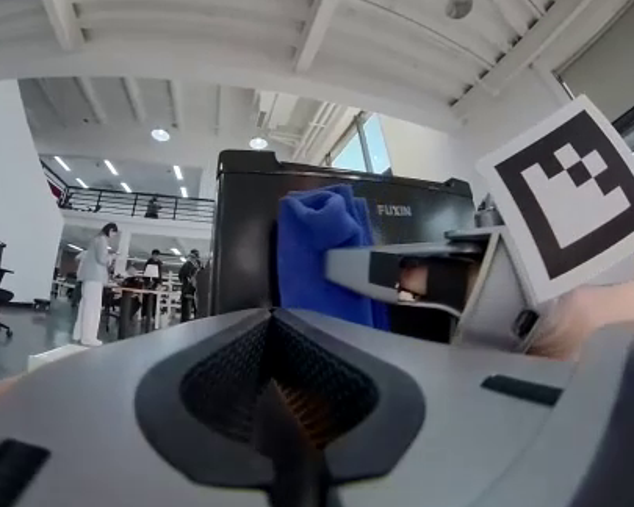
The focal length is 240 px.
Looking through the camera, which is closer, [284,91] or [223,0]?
[223,0]

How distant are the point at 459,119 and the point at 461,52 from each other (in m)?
0.83

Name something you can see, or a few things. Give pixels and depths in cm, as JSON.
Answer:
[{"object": "cloth", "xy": [320, 249], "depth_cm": 18.8}]

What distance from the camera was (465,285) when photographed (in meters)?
0.11

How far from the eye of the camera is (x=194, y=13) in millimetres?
974

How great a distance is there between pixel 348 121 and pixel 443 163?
129.23 inches

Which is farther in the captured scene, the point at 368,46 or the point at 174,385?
the point at 368,46

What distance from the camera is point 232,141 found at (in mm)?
5548

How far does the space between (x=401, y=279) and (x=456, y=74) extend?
9.333ft

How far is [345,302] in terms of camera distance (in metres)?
0.18

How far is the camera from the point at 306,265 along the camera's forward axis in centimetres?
18.9

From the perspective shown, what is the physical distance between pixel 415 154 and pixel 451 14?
85.41 inches

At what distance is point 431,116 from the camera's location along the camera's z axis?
214.5 cm

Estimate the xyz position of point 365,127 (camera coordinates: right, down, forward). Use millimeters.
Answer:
(1147, -2676, 4703)

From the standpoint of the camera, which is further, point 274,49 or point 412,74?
point 412,74

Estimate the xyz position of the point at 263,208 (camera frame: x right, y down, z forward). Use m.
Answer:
(-0.054, -0.045, 0.236)

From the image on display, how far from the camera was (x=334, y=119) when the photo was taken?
5.08m

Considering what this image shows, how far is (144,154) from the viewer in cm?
452.5
